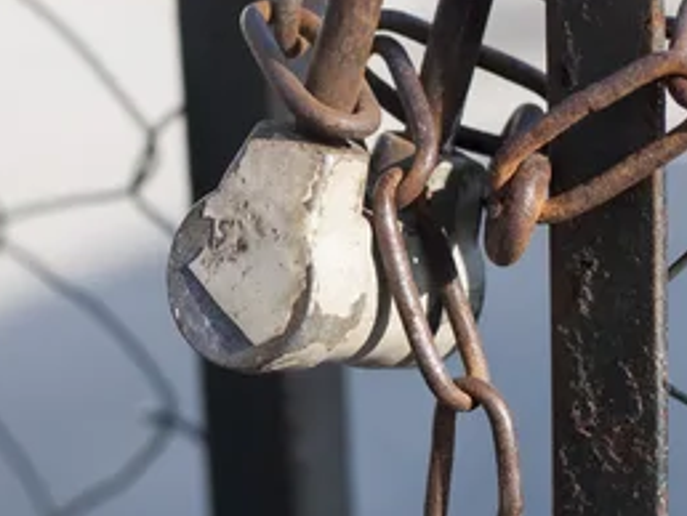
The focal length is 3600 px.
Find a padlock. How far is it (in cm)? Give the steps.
Pixel: (310, 259)
Endpoints: (169, 285), (480, 222)
Apparent span = sqrt((480 - 169)**2 + (285 - 222)**2) = 317 px
Actual span ~ 5.6 cm
Distance = focal length * actual span / apparent span = 3600 * 5.6 / 317 = 63.6 cm
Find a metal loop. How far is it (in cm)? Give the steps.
Pixel: (411, 293)
Endpoints: (379, 176), (456, 413)
Apparent span = sqrt((456 - 379)**2 + (413 - 176)**2) = 249 px
Actual span ~ 4.3 cm
Distance = focal length * actual span / apparent span = 3600 * 4.3 / 249 = 62.2 cm
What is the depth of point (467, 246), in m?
0.65
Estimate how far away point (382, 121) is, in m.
0.63
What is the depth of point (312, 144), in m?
0.62
